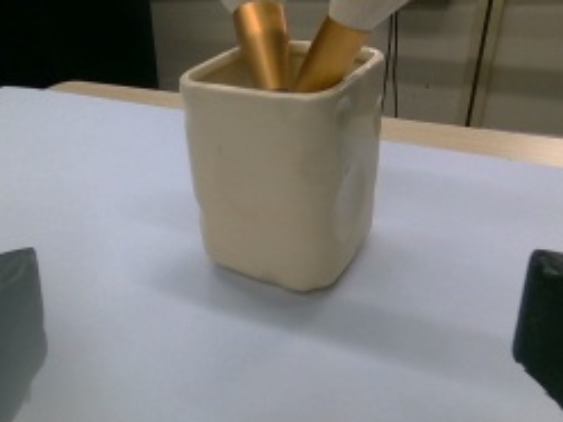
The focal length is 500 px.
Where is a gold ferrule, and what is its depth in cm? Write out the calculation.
Position in the image: (259, 14)
Endpoints: (240, 49), (288, 42)
Apparent size = √((288 - 240)² + (49 - 42)²) = 49 px
True size ≈ 2.4 cm
Distance from the camera = focal length × true size / apparent size = 500 × 2.4 / 49 = 24.5 cm
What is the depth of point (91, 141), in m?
0.461
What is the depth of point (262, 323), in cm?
24.6
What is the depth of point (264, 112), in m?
0.206
